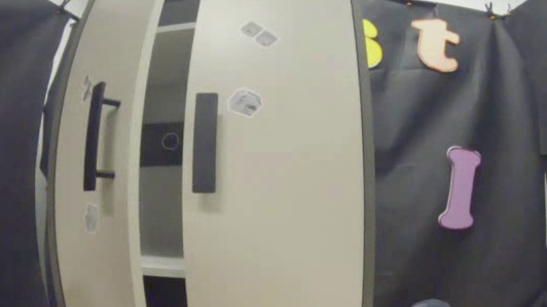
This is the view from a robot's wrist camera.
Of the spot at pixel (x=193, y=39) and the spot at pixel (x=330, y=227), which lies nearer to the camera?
the spot at pixel (x=330, y=227)

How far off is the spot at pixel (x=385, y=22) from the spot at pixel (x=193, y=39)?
~89.3 cm

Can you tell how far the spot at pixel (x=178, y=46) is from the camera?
~57.8 cm

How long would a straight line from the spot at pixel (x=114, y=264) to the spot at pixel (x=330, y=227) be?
~29.4 cm

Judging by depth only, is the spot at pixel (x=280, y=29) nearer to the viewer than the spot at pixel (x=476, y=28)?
yep

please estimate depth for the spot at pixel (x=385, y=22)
~114.8 cm

